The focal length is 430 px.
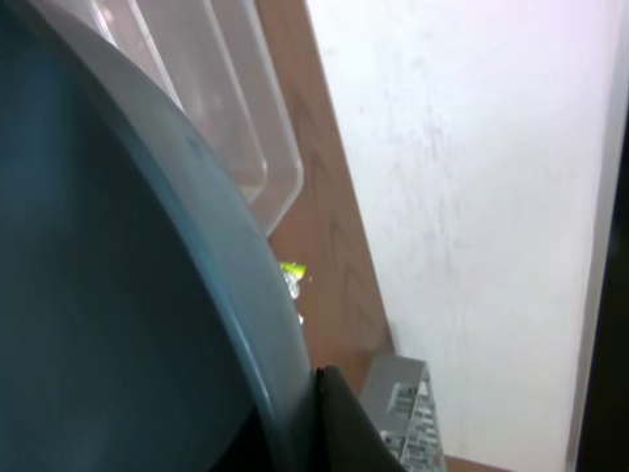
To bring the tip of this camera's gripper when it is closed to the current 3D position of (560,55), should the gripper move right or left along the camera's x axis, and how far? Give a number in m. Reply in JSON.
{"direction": "right", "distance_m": 0.294}

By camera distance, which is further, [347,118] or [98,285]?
[347,118]

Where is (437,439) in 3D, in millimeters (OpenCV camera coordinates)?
(283, 473, 990)

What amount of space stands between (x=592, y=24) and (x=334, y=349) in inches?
21.13

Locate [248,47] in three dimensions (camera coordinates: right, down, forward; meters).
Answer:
(-0.048, -0.135, 0.305)

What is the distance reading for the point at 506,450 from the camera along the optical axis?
1.100 meters

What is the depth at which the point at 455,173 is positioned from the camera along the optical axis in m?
0.647

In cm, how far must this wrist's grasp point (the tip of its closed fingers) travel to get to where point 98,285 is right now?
6.3

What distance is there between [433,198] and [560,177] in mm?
177

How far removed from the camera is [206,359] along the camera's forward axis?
0.349ft

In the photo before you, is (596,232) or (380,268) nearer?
(596,232)

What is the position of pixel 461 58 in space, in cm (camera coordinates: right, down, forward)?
(18.6, -22.5, 54.3)

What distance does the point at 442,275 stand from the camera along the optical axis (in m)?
0.785

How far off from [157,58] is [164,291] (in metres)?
0.293

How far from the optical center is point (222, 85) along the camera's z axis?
1.087 feet

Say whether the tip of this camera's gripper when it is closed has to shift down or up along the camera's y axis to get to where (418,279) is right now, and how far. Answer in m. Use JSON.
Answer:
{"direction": "down", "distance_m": 0.049}

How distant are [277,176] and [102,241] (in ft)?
0.833

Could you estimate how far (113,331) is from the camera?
0.118m

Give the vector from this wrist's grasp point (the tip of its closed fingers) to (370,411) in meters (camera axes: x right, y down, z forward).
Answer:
(0.101, 0.272, 0.651)

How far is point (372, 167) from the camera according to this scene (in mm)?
685

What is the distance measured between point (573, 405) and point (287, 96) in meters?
0.864

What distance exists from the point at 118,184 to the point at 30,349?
0.071m

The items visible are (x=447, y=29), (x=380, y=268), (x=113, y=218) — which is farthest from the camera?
(x=380, y=268)

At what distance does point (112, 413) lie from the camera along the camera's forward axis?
12.6 cm

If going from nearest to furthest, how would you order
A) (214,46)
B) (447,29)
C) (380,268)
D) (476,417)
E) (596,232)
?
(214,46) → (447,29) → (596,232) → (380,268) → (476,417)

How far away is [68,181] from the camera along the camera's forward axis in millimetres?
109

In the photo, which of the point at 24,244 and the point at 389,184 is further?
the point at 389,184
